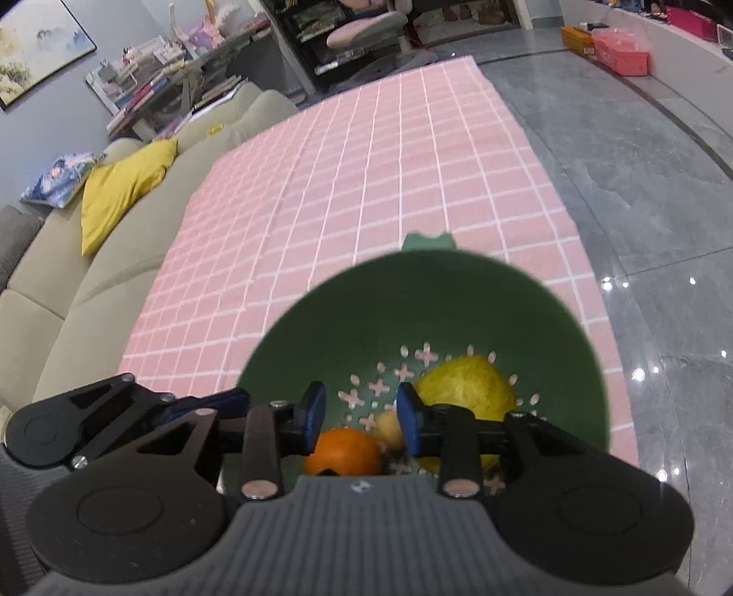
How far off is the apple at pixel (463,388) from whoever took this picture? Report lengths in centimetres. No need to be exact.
16
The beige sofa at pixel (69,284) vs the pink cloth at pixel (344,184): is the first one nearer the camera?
Nope.
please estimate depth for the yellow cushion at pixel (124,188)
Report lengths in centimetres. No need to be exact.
94
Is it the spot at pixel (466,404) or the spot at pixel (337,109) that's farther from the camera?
spot at pixel (337,109)
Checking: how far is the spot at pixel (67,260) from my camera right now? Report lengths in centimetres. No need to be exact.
90
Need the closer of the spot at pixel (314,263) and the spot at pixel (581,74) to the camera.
spot at pixel (314,263)
